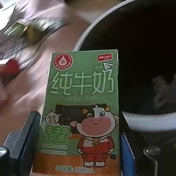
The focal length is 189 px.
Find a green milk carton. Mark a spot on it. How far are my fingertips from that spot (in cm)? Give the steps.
Where the fingertips would meet: at (75, 118), depth ≈ 12.9 cm
Green milk carton: at (81, 114), depth ≈ 10.5 cm
Forward = object depth − fingertip depth = 10.5 − 12.9 = -2.4 cm
Right of the fingertips ≈ 0.3 cm
Down from the fingertips ≈ -1.0 cm
Straight-line distance = √(forward² + right² + down²) = √((-2.4)² + 0.3² + (-1.0)²) = 2.6 cm
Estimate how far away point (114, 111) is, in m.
0.102
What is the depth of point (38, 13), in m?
0.454
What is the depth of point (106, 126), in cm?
9.8
